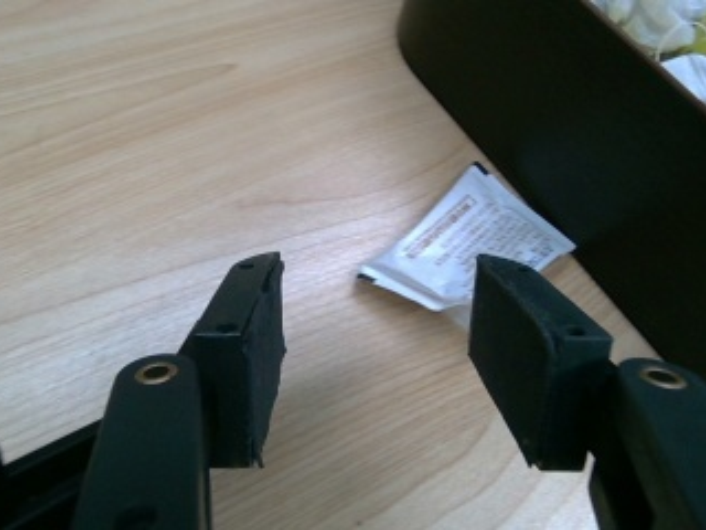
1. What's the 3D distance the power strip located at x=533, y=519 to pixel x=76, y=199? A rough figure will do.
I can't spot any power strip.
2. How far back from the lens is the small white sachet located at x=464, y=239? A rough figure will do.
16 cm
